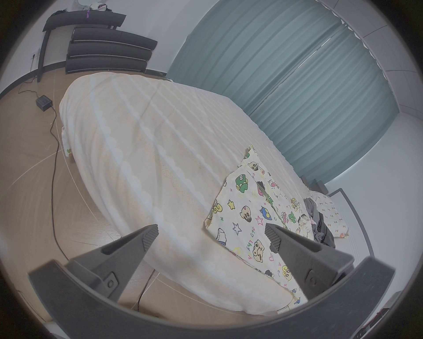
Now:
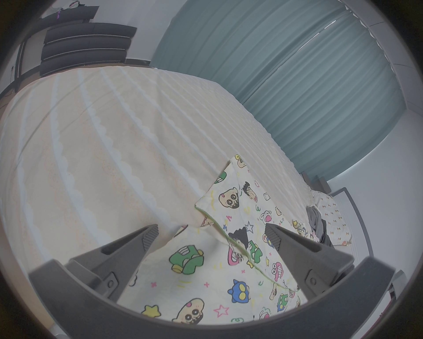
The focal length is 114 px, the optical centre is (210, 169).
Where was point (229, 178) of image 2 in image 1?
[251, 158]
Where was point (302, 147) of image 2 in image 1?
[301, 153]
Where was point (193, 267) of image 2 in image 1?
[244, 189]
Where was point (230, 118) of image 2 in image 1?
[243, 127]
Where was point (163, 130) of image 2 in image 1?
[215, 130]
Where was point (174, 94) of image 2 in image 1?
[210, 108]
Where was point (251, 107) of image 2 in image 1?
[256, 118]
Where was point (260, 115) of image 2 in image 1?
[264, 125]
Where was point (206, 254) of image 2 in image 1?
[249, 184]
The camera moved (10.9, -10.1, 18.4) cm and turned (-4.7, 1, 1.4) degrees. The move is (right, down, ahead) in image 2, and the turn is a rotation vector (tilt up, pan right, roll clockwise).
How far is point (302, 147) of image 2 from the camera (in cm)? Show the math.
Match in image 1: (301, 153)
Lens distortion: too large to triangulate
Estimated depth ≈ 121.8 cm
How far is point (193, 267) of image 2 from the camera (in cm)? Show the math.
Match in image 1: (244, 189)
Lens distortion: too large to triangulate
Estimated depth ≈ 12.0 cm
